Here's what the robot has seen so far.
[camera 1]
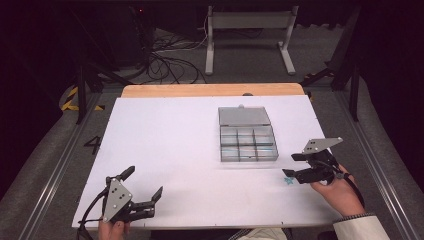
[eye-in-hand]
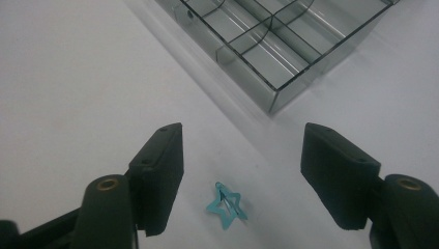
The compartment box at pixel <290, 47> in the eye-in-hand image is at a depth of 19 cm.
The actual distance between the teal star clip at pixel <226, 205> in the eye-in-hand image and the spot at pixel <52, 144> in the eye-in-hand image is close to 14 cm.
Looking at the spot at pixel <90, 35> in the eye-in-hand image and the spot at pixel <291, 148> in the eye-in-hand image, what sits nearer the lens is the spot at pixel <291, 148> in the eye-in-hand image.
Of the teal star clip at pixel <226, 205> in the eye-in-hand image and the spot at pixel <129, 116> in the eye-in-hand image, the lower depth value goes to the teal star clip at pixel <226, 205> in the eye-in-hand image.
